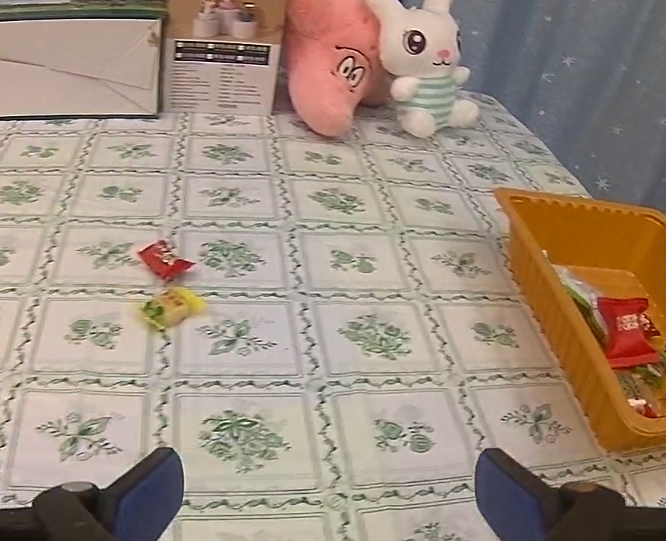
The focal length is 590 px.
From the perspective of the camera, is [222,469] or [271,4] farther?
[271,4]

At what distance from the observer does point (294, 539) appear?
0.29m

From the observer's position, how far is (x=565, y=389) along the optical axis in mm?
414

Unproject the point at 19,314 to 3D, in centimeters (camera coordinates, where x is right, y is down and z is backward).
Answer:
(-22.6, 2.8, -38.0)

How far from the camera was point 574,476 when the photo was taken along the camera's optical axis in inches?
13.83

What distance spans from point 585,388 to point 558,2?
73.7 centimetres

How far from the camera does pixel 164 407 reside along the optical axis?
346 millimetres

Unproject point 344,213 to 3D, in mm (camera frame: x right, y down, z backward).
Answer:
(10, -53, -543)

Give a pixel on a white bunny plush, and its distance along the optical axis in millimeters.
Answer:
(425, 59), 657 millimeters

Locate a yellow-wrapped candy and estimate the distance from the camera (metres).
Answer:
[171,308], 0.400 metres

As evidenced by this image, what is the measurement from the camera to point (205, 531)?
0.941 ft

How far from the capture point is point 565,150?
3.349 feet

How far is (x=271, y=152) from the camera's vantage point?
0.62 meters

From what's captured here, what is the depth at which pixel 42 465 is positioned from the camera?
0.29 metres

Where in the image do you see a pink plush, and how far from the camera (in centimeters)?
(334, 47), 67.0 centimeters

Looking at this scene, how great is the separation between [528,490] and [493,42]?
896mm

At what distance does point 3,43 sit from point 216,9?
0.24m

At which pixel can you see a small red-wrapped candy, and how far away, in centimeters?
(165, 257), 43.0 centimeters

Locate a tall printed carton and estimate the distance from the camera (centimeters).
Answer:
(228, 43), 62.9 centimeters

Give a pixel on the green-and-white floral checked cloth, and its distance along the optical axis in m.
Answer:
[268, 369], 0.386 m

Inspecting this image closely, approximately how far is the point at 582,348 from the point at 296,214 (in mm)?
273

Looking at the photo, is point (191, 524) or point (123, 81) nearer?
point (191, 524)

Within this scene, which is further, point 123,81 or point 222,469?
point 123,81
